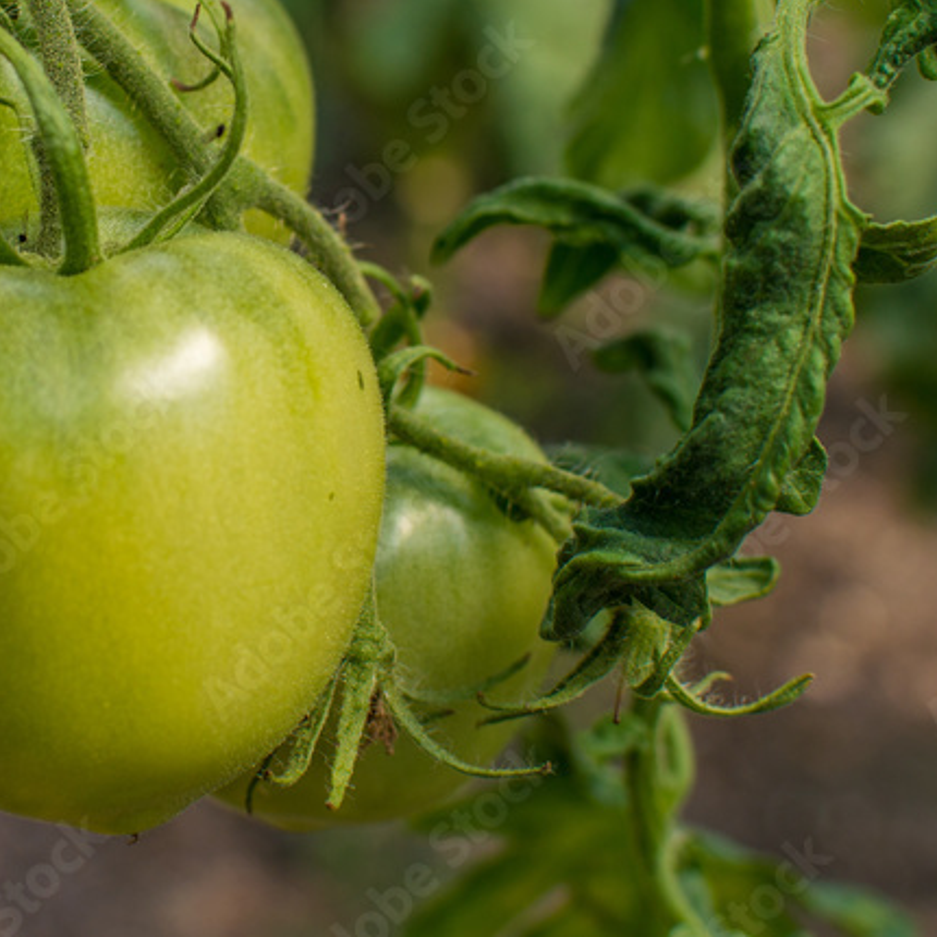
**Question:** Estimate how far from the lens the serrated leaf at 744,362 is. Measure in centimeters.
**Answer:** The serrated leaf at 744,362 has a depth from the camera of 27.9 centimetres.

